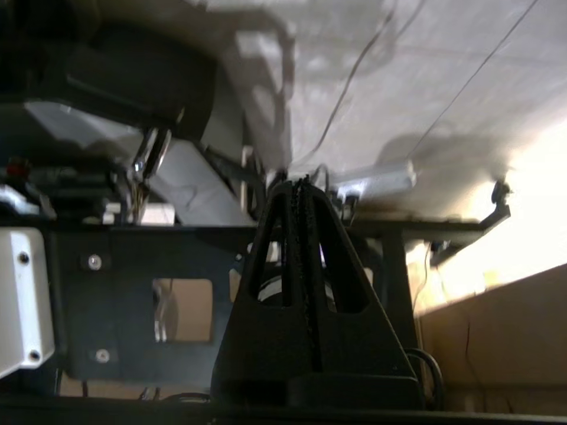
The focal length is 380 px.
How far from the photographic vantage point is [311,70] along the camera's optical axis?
2.050 ft

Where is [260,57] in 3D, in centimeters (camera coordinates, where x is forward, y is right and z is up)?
(60.2, -3.7, 24.5)

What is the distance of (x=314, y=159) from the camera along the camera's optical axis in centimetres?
84.0

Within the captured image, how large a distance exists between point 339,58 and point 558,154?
0.54 metres

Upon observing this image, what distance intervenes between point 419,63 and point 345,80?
0.380 ft

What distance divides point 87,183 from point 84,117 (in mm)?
140

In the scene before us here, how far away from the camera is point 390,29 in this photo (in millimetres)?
561

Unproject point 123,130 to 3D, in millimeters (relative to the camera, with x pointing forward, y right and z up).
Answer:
(399, -172, 88)

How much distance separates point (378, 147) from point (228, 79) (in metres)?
0.34

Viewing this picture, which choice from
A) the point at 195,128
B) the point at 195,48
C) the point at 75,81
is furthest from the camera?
the point at 195,48

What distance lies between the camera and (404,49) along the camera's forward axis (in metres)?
0.59

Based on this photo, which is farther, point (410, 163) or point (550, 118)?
point (410, 163)

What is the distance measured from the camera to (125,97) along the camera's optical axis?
0.40m

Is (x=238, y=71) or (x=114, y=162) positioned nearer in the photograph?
(x=114, y=162)

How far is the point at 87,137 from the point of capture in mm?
411

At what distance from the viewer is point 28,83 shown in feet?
1.18

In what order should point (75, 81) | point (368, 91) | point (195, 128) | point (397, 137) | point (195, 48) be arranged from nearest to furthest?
point (75, 81)
point (195, 128)
point (195, 48)
point (368, 91)
point (397, 137)

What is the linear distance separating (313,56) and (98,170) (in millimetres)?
364

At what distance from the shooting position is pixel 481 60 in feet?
2.00

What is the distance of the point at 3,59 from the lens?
0.37 m

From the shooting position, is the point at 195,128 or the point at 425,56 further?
the point at 425,56

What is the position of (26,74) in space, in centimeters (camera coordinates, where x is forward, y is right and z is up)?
(36.4, -25.7, 13.9)

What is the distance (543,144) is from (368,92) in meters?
0.40
